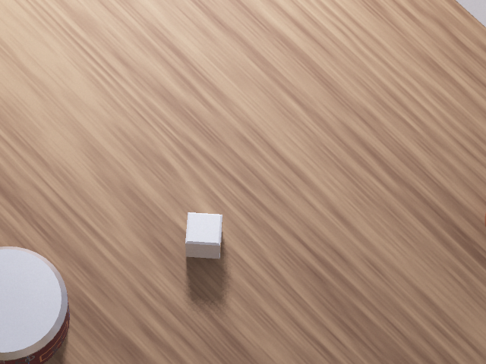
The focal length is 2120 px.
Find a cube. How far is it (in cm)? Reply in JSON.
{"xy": [203, 235], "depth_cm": 147.5}
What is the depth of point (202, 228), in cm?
147.7
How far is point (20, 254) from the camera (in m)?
1.454
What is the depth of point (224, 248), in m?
1.498
